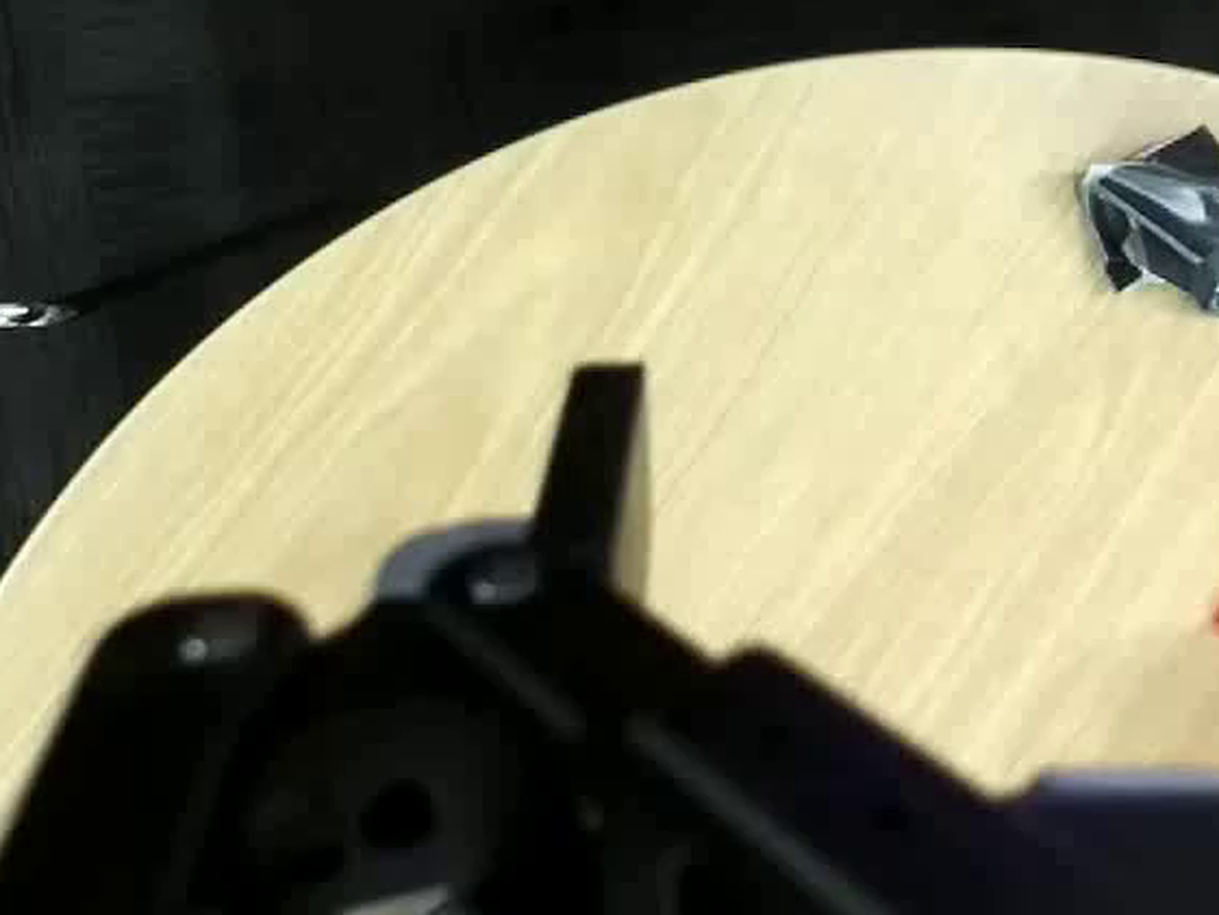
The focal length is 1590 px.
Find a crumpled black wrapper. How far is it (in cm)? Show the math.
Pixel: (1185, 222)
Endpoints: (1154, 149), (1215, 313)
Apparent span = √((1215 − 1154)² + (313 − 149)²) = 175 px
Actual span ≈ 6.8 cm
Depth = focal length × actual span / apparent span = 1590 × 6.8 / 175 = 61.8 cm
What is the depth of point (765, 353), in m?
0.634
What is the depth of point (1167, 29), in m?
1.358
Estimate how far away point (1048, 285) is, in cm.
64.2
